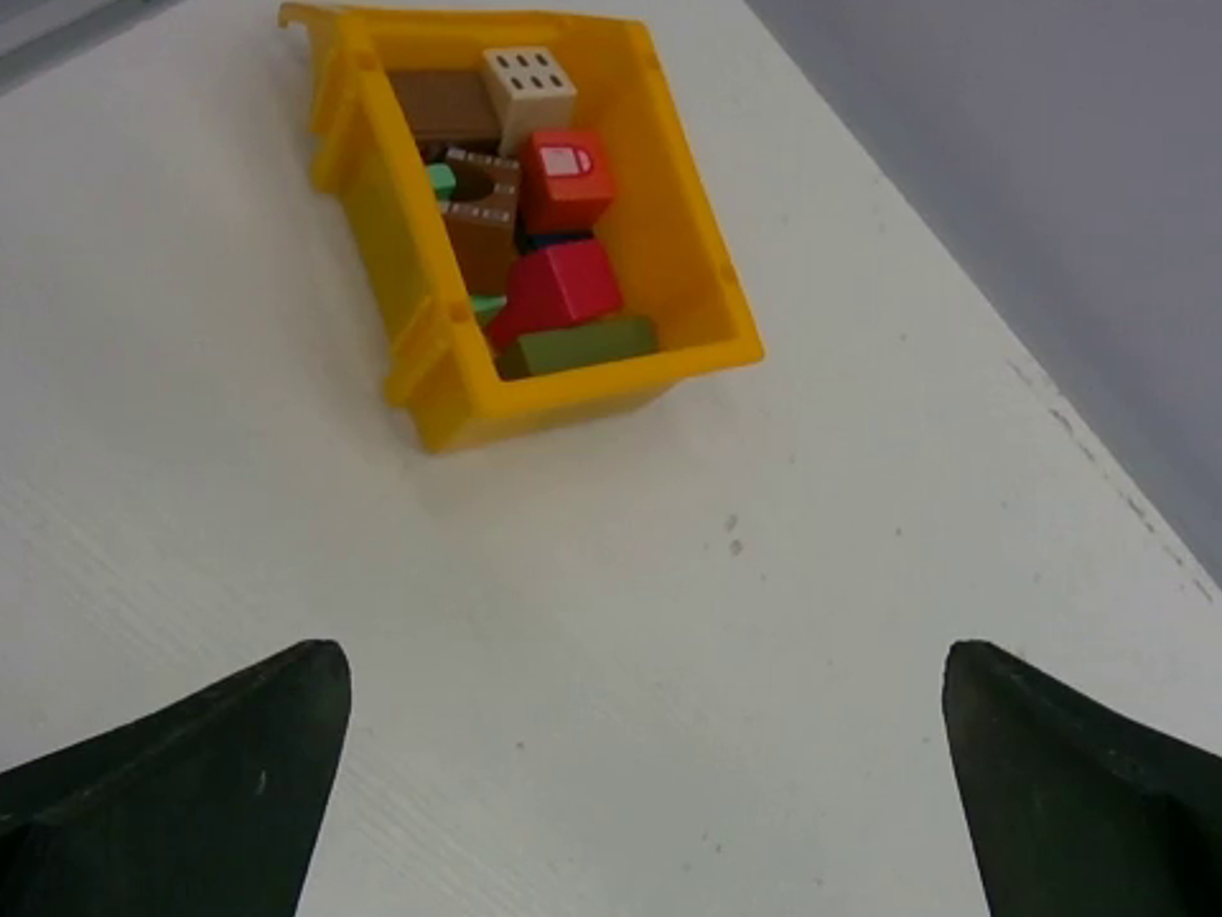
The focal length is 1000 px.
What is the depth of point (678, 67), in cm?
49.4
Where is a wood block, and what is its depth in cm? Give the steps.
Location: (556, 217)
Edges: (566, 131), (566, 233)
Span in the image = 233 - 131 = 102 px
Physical span ~ 3.8 cm
Distance = focal length * physical span / span in the image = 1000 * 3.8 / 102 = 37.3 cm
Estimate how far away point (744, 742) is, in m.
0.425
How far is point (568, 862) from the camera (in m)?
0.374
